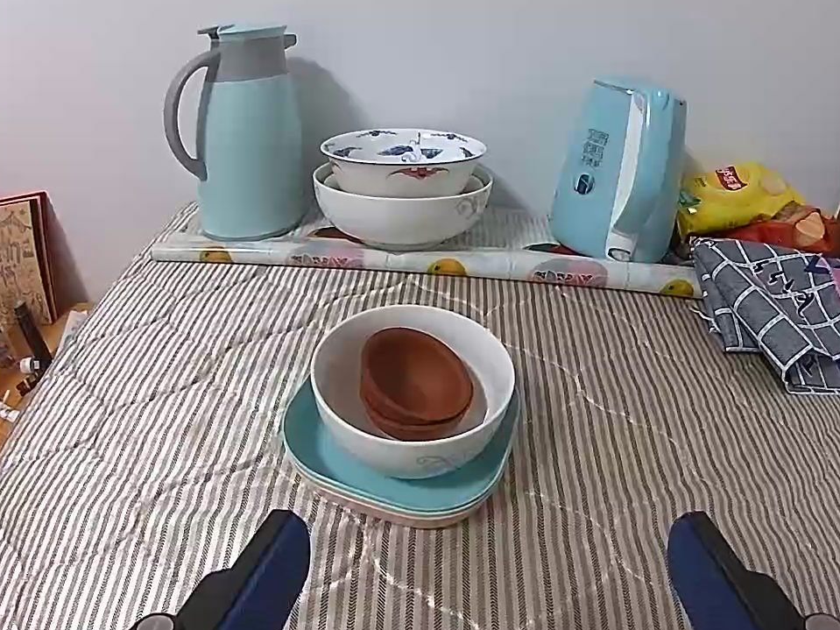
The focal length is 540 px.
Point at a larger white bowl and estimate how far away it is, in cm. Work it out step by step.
Position in the image: (334, 369)
Edge pixels: (314, 391), (513, 391)
Size in pixels = 513 - 314 = 199 px
True size: about 11.8 cm
Depth = focal length * true size / size in pixels = 540 * 11.8 / 199 = 32.0 cm
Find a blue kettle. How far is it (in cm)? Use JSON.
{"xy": [246, 163], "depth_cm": 49.7}
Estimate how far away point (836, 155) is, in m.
0.65
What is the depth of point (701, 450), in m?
0.40
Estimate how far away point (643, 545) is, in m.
0.32
